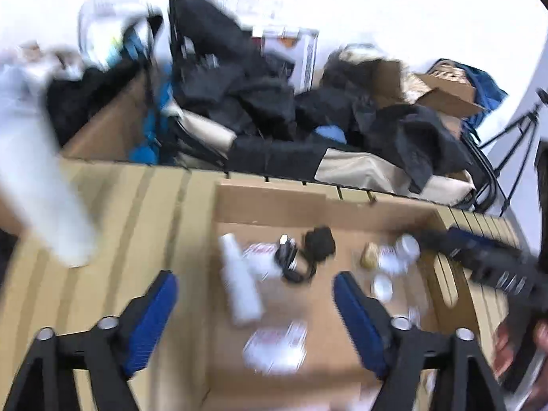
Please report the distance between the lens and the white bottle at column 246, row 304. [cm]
Somewhere near 20.9 centimeters.
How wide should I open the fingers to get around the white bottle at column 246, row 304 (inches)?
Roughly 1.1 inches.
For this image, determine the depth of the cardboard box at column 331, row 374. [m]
Roughly 0.193 meters from the viewpoint.
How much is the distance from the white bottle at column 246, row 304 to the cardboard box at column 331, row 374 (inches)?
Around 4.5 inches.
